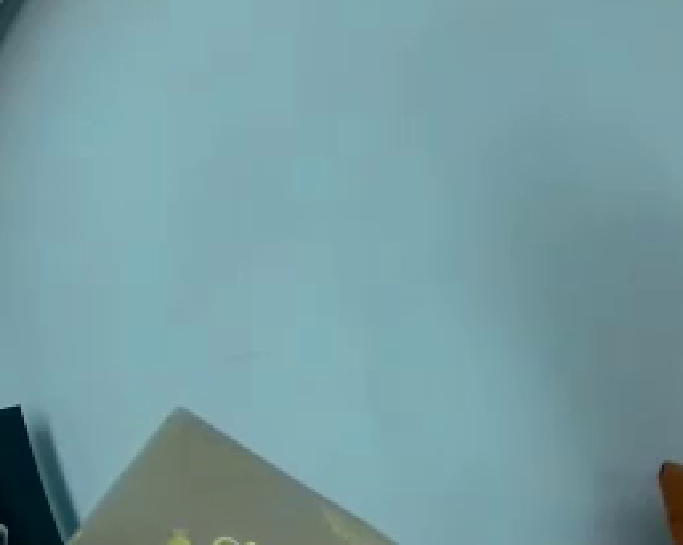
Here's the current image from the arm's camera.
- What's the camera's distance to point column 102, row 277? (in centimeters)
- 96.5 cm.
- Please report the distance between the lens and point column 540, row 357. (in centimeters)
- 43.6 cm.
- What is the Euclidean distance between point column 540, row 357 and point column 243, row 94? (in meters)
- 0.636 m.
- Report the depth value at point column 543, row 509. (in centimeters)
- 40.6 cm.
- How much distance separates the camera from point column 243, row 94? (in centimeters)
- 72.0 cm.
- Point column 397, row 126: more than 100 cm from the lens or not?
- Nope.
